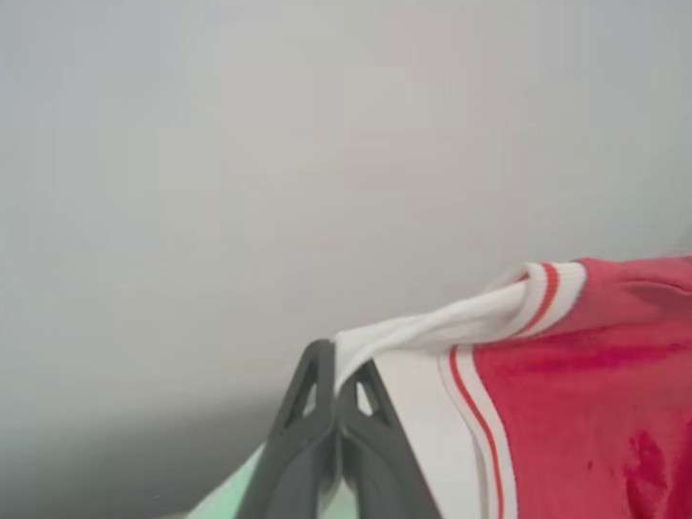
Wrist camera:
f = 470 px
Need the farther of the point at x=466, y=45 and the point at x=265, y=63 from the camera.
point at x=466, y=45
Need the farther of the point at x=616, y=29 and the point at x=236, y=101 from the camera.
point at x=616, y=29
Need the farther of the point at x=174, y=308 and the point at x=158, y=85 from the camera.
point at x=174, y=308
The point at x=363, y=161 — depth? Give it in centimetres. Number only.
34.7
